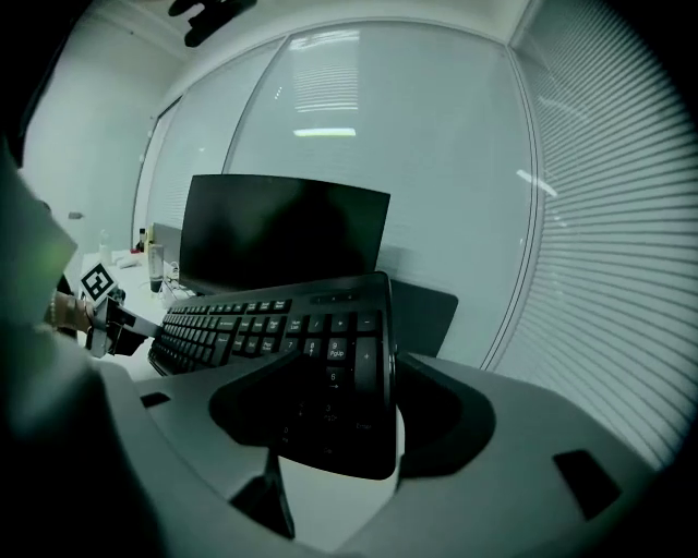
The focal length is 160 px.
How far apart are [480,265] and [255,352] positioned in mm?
585

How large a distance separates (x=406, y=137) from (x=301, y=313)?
0.613m

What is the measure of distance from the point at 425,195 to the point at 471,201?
0.485 ft

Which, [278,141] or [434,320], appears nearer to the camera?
[434,320]

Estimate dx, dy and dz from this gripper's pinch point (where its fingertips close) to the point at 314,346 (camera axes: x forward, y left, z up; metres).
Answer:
(-0.009, 0.015, 0.008)

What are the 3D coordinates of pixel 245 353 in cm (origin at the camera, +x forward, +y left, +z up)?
(10.1, 7.5, -5.7)

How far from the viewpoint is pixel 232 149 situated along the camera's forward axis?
1.941ft

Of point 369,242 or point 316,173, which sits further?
point 316,173

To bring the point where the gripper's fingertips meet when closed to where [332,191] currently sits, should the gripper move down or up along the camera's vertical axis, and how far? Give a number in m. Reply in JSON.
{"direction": "up", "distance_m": 0.253}

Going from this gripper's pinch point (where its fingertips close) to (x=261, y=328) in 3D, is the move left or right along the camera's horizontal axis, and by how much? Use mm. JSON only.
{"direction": "left", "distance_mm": 57}

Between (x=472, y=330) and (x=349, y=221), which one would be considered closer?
(x=349, y=221)

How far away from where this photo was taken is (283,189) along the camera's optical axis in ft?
1.216

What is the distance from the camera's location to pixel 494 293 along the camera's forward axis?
0.430 meters

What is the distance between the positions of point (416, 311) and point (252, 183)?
57.3cm

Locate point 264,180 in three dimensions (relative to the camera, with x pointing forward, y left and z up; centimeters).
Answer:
(36.8, 22.1, 24.5)

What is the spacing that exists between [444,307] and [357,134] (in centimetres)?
62.8

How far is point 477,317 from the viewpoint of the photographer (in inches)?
17.86

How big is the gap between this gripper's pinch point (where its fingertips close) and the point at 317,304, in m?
0.036

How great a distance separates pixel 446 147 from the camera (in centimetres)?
40.7

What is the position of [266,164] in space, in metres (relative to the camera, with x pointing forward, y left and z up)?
(0.560, 0.339, 0.453)

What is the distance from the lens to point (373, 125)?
0.449 m

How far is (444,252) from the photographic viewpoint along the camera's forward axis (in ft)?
1.518

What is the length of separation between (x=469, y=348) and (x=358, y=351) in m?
0.593

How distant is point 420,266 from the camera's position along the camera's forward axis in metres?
0.487

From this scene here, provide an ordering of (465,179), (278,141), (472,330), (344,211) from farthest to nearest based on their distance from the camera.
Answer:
1. (278,141)
2. (472,330)
3. (465,179)
4. (344,211)

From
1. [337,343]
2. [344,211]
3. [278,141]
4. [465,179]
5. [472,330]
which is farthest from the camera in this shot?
[278,141]

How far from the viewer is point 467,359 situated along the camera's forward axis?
18.60 inches
